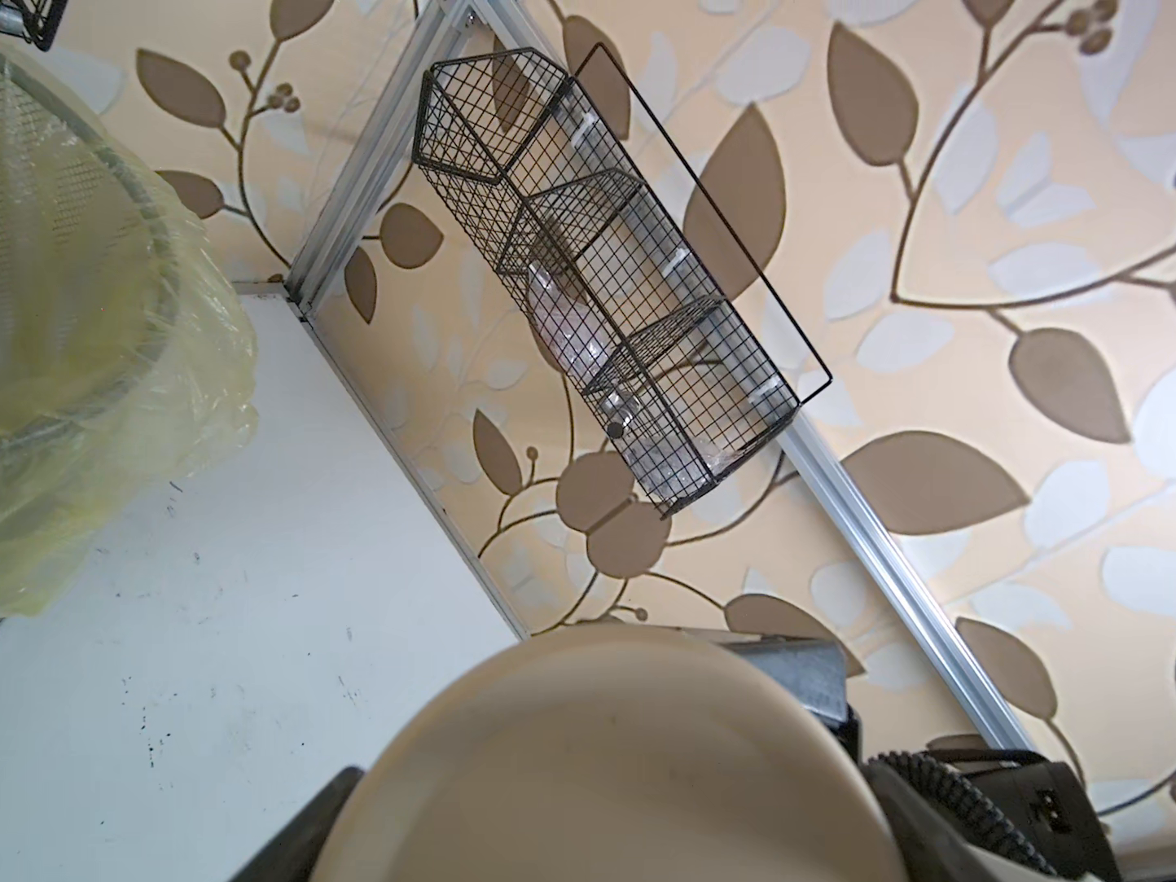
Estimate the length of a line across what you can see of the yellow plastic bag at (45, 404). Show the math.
Actual size ≈ 24.6 cm
Endpoints: (45, 75), (45, 606)
Size in the image = 606 - 75 = 531 px
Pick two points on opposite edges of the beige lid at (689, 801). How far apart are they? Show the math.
Actual size ≈ 7.3 cm
Endpoints: (349, 801), (874, 801)
Size in the image = 874 - 349 = 525 px
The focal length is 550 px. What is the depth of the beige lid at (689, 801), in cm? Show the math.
Distance = focal length × actual size / size in the image = 550 × 7.3 / 525 = 7.6 cm
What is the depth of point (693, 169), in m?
0.501
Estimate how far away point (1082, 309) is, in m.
0.413
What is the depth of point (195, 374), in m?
0.253
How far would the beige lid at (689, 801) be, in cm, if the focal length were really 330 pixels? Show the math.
Distance = focal length × actual size / size in the image = 330 × 7.3 / 525 = 4.6 cm
